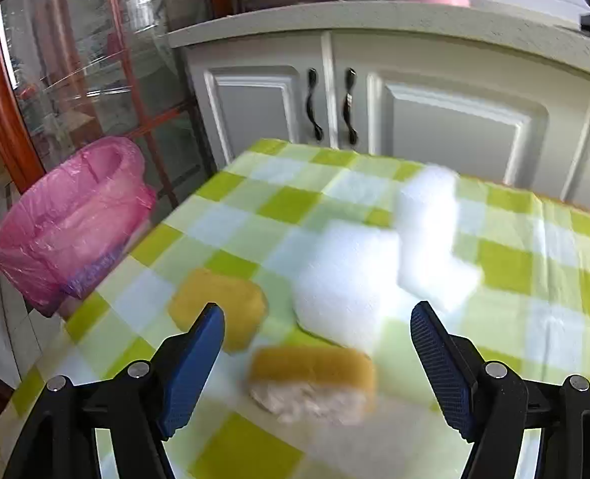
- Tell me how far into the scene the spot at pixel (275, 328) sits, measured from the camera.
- about 8.8 inches
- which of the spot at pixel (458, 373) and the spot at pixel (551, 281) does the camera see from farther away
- the spot at pixel (551, 281)
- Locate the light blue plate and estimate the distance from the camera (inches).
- No light blue plate in view, so I can't say.
